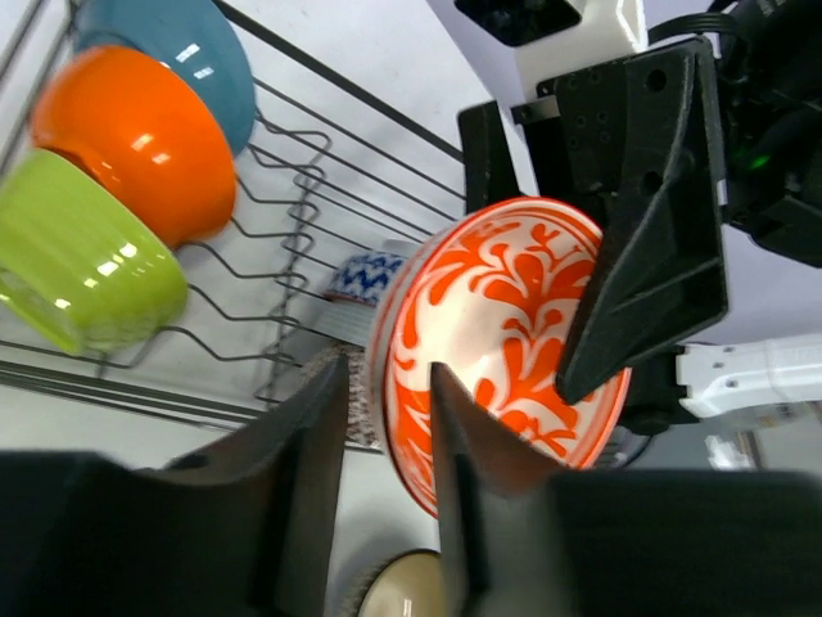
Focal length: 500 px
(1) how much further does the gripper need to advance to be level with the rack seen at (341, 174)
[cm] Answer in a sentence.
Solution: The forward distance from the fingertips along the gripper's axis to the rack seen at (341, 174) is 32.9 cm.
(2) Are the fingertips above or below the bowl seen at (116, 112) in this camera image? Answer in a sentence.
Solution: The fingertips appear below the bowl seen at (116, 112) in the camera image.
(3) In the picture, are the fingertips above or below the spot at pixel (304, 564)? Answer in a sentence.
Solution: The fingertips appear above the spot at pixel (304, 564) in the picture.
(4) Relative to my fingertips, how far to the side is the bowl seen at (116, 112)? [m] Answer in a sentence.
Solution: The left/right gap between the gripper fingers and the bowl seen at (116, 112) measures 0.139 m to the left.
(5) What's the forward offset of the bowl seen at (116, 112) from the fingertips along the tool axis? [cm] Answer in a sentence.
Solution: The approach-axis offset between the TCP and the bowl seen at (116, 112) is 14.6 cm.
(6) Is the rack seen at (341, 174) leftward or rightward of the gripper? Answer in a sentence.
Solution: To line up with the rack seen at (341, 174), the gripper must shift left.
